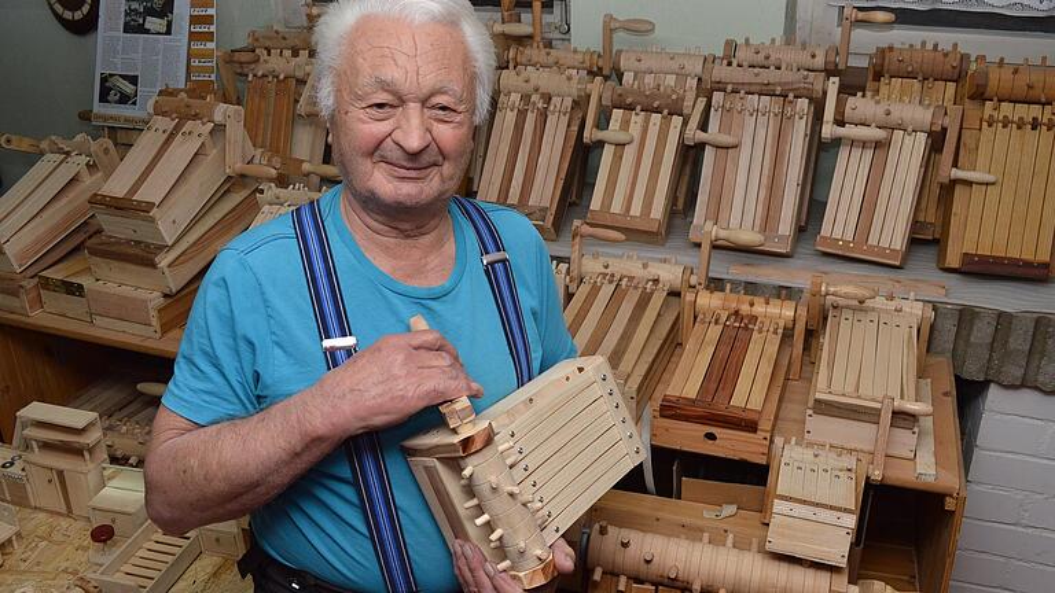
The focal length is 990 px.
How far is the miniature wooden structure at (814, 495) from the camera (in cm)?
257.8
